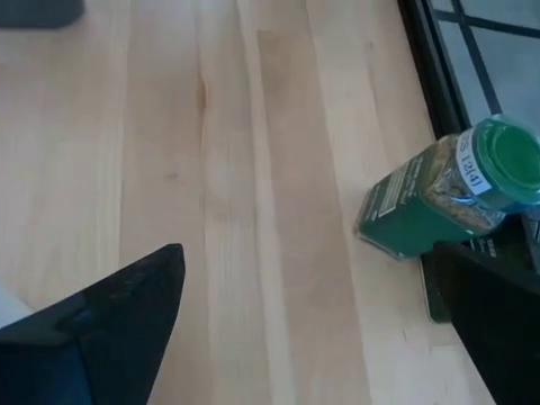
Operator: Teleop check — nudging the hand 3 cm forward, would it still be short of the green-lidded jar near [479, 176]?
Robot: Yes
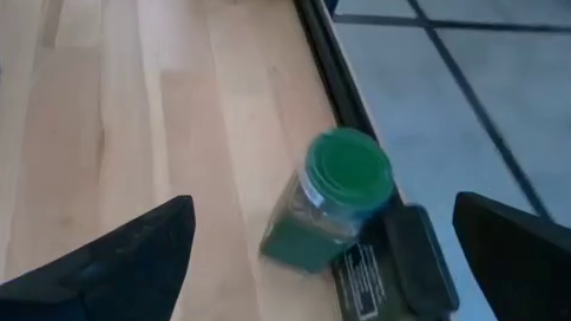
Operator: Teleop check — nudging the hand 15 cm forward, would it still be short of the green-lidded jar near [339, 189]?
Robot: No
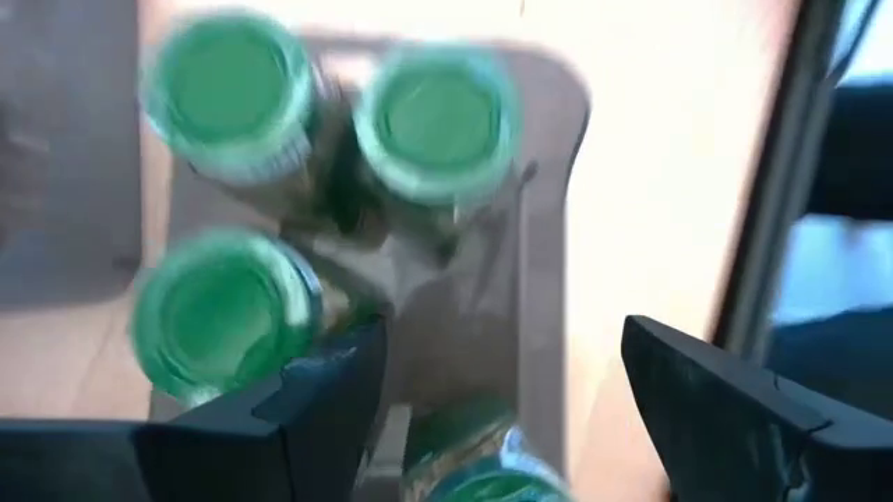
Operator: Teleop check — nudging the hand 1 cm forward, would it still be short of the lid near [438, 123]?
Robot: Yes
